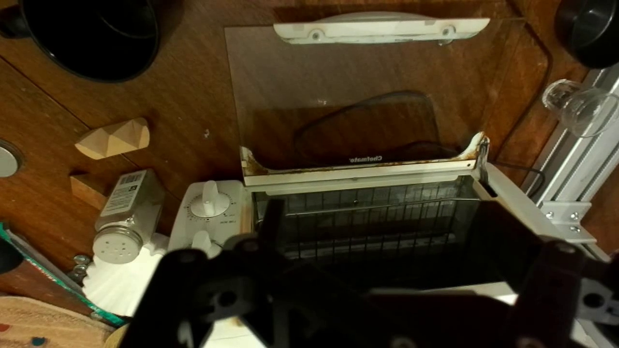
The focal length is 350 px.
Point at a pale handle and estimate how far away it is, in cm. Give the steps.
Pixel: (382, 30)
Edges: (273, 28), (486, 26)
Size in pixels = sqrt((486 - 273)**2 + (28 - 26)**2) = 213 px
True size ~ 19.3 cm
Distance = focal length * true size / size in pixels = 350 * 19.3 / 213 = 31.7 cm
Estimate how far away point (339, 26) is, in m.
0.31
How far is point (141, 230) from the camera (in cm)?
35.2
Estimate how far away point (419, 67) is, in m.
0.38
